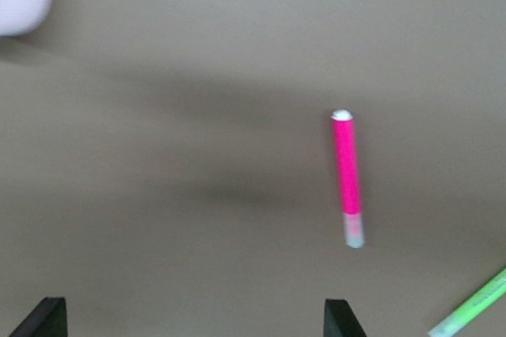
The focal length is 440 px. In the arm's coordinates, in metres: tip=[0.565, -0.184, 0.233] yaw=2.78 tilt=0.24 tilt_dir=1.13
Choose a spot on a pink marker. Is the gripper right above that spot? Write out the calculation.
Pink marker: at (342, 121)
Spot straight below the gripper: (217, 128)
Offset right in the image ≈ 0.107 m
Offset up in the image ≈ 0.008 m
Image right, in the arm's axes = (cos(yaw), sin(yaw)) = (cos(2.78), sin(2.78)) = (-0.935, 0.354)
Image up, in the arm's axes = (-sin(yaw), cos(yaw)) = (-0.354, -0.935)
Move = offset right · image right + offset up · image up = 0.107 · (-0.935, 0.354) + 0.008 · (-0.354, -0.935) = (-0.103, 0.030) m
Target = tip + move = (0.565, -0.184) + (-0.103, 0.030) = (0.462, -0.154) m
Distance to move = √((-0.103)² + 0.030²) = 0.107 m
Lined up (within 0.02 m)? 0.107 ≥ 0.02, so no
